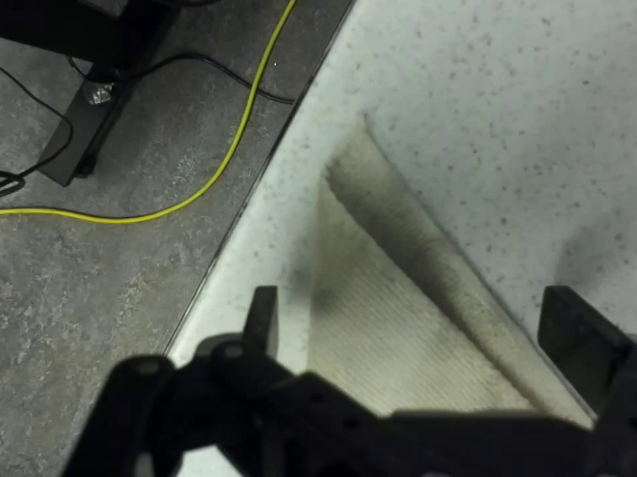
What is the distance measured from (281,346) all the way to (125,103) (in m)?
0.973

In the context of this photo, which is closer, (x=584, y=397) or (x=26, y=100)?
(x=584, y=397)

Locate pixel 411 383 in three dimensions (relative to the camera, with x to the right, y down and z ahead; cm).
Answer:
(3.4, 5.3, 17.9)

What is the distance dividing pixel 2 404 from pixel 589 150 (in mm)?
1391

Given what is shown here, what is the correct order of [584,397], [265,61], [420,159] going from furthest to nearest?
[265,61] → [420,159] → [584,397]

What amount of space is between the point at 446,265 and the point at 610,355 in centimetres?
5.6

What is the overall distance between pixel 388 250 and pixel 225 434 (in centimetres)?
7.9

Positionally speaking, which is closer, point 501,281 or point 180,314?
point 501,281

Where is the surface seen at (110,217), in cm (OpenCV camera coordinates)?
(-45.8, -4.6, 106.6)

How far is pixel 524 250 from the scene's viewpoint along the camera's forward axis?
0.165 meters

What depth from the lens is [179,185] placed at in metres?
1.047

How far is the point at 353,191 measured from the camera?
157 mm

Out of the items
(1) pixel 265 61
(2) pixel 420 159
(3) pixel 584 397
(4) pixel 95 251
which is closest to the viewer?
(3) pixel 584 397

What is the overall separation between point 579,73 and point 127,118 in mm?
1015

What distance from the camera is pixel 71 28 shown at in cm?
71.3

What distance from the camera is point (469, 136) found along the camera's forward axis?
15.6 cm

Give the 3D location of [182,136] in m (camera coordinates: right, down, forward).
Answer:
(-0.287, -0.217, 1.026)

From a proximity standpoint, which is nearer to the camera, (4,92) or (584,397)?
(584,397)

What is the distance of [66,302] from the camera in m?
1.109

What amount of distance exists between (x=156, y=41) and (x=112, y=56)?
0.132 meters

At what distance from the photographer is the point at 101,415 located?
93mm

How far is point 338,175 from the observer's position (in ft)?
0.512

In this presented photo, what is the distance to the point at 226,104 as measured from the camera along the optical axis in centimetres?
101.0
